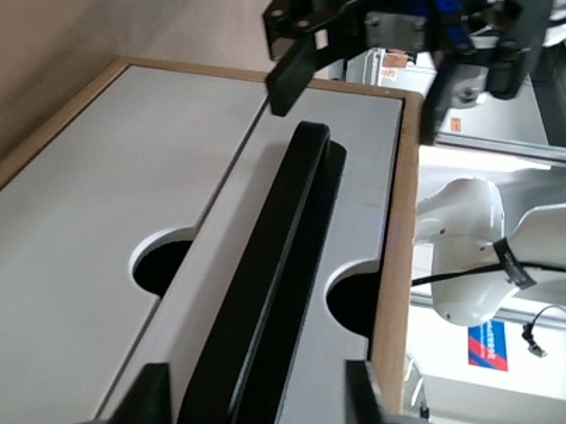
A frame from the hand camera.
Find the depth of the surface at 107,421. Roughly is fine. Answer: about 13 cm
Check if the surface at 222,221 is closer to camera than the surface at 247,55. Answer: yes
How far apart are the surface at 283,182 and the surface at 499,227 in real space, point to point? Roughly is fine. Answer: about 72 cm
